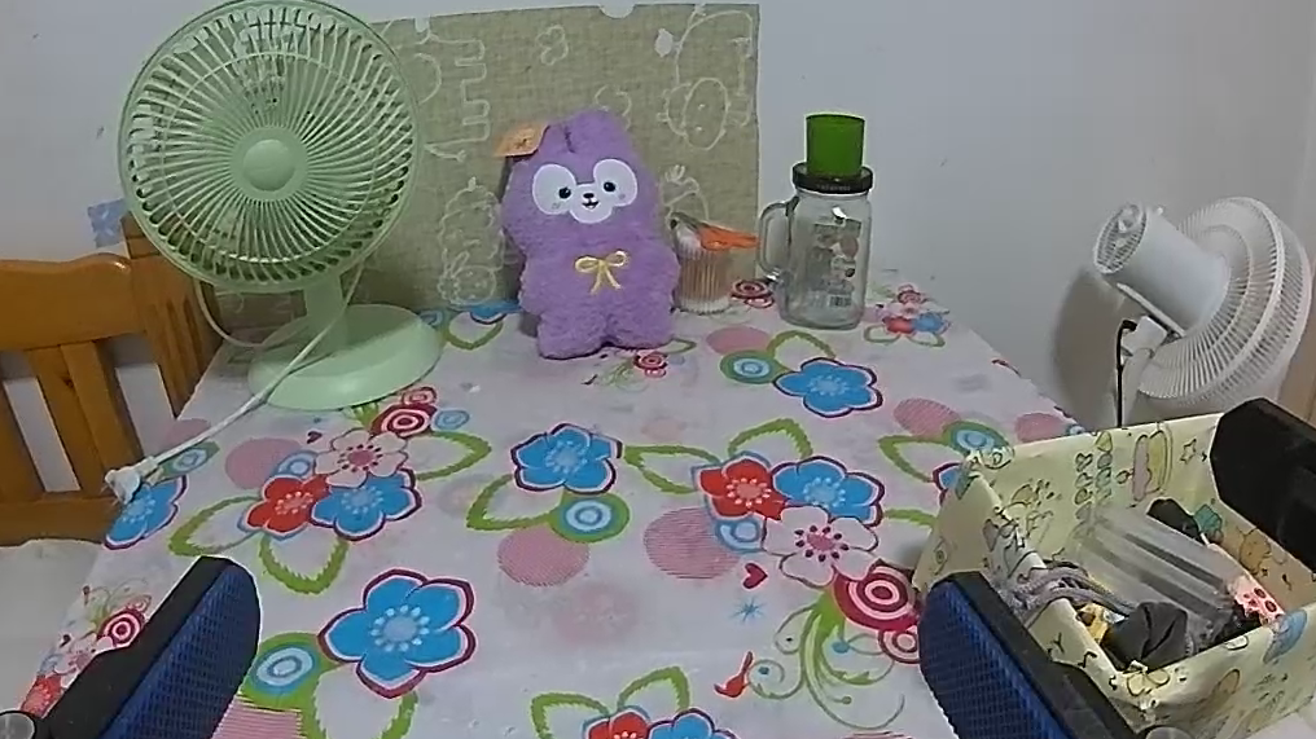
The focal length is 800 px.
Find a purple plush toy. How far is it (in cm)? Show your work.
Pixel: (578, 207)
Endpoints: (520, 249), (658, 220)
Size in pixels = √((658 - 520)² + (249 - 220)²) = 141 px
Actual size ≈ 12.3 cm
Distance = focal length · actual size / size in pixels = 800 · 12.3 / 141 = 69.8 cm
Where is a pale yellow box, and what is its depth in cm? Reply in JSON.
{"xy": [1225, 686], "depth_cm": 21.1}
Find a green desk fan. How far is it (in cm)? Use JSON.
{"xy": [268, 124], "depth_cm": 48.5}
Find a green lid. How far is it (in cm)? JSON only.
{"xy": [830, 136], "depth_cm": 64.3}
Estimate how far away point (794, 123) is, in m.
0.772
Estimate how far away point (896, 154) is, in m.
0.799
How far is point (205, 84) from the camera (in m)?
0.466
